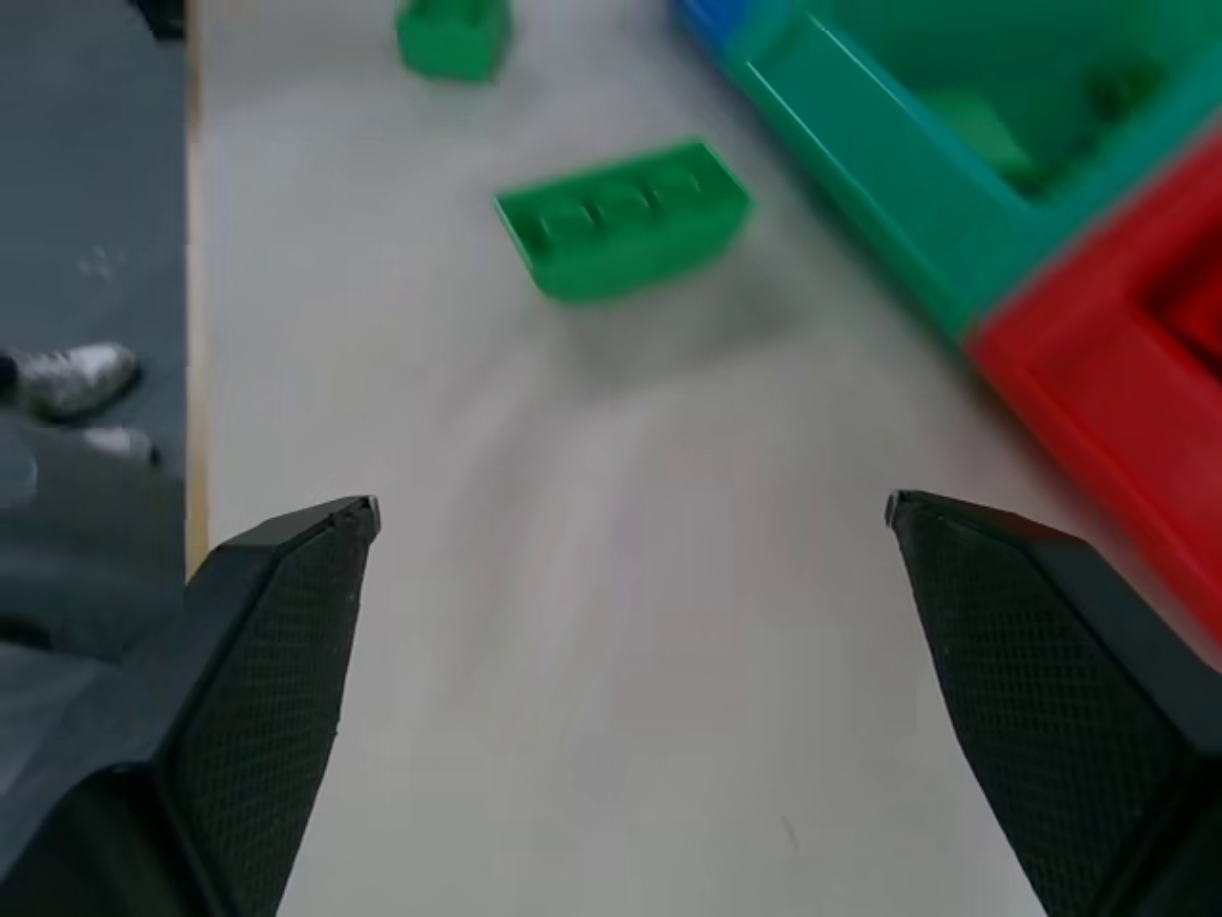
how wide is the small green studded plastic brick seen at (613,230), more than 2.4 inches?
No

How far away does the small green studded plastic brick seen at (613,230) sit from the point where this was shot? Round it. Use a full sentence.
The picture puts the small green studded plastic brick seen at (613,230) at a depth of 8 inches.

